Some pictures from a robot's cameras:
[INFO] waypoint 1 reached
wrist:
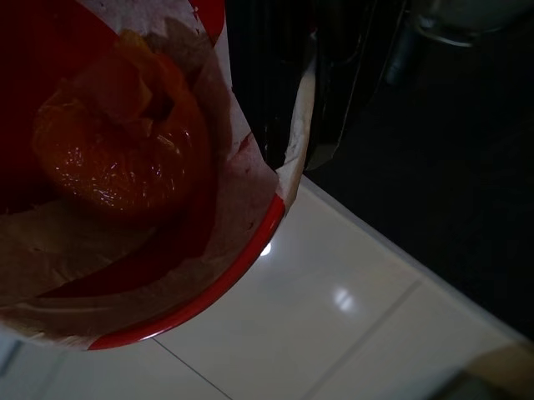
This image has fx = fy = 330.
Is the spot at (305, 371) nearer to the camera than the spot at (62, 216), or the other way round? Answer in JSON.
{"estimate": "spot at (62, 216)"}
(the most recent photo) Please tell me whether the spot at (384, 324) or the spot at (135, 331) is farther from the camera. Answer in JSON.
{"estimate": "spot at (384, 324)"}
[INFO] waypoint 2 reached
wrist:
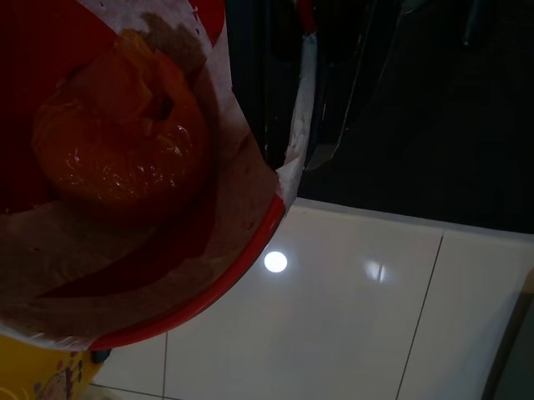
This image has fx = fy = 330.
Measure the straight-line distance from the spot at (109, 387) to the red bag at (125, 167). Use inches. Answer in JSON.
{"estimate_in": 37.5}
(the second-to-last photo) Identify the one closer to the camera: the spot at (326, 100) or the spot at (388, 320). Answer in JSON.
{"estimate": "spot at (326, 100)"}
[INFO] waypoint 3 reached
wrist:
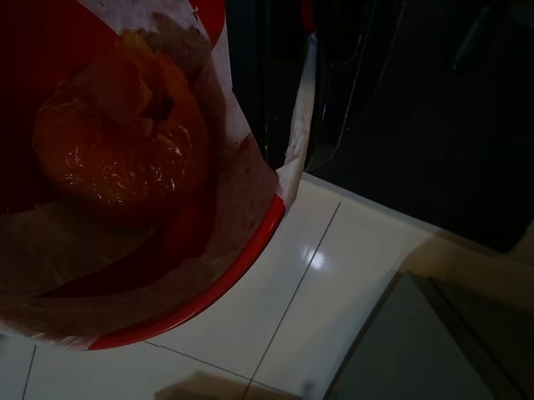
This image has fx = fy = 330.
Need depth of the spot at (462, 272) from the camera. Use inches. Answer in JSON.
{"estimate_in": 32.6}
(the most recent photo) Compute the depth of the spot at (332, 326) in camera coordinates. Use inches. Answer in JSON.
{"estimate_in": 34.1}
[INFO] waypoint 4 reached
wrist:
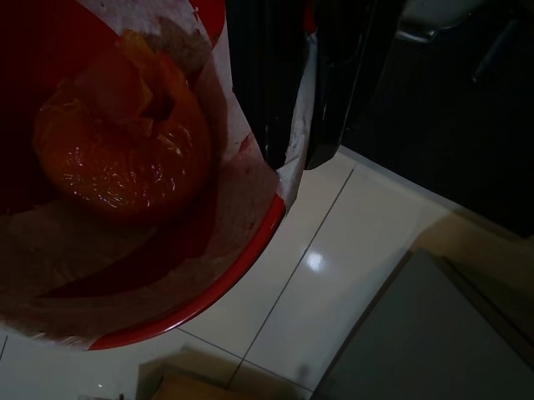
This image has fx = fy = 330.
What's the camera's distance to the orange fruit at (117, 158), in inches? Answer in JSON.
{"estimate_in": 7.6}
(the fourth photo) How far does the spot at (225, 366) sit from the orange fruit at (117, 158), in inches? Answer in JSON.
{"estimate_in": 32.3}
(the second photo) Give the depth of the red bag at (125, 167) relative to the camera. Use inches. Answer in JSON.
{"estimate_in": 6.9}
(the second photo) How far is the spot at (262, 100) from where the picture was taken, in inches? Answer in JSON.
{"estimate_in": 2.8}
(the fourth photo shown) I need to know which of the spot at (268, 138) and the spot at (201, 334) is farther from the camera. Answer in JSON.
{"estimate": "spot at (201, 334)"}
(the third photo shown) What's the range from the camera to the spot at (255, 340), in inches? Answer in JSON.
{"estimate_in": 34.8}
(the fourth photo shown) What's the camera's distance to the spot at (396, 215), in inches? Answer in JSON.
{"estimate_in": 29.5}
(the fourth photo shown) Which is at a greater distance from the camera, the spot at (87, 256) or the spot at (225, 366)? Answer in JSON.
{"estimate": "spot at (225, 366)"}
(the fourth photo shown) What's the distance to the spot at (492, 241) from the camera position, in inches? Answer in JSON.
{"estimate_in": 30.7}
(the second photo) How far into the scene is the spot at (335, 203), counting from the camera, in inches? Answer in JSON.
{"estimate_in": 28.6}
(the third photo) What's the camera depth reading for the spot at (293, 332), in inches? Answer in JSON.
{"estimate_in": 34.4}
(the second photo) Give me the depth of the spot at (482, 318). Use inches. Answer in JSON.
{"estimate_in": 30.8}
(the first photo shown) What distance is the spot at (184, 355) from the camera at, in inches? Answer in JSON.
{"estimate_in": 33.5}
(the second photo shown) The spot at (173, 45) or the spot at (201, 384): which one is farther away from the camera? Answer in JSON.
{"estimate": "spot at (201, 384)"}
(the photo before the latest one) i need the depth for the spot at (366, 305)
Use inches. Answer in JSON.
{"estimate_in": 33.3}
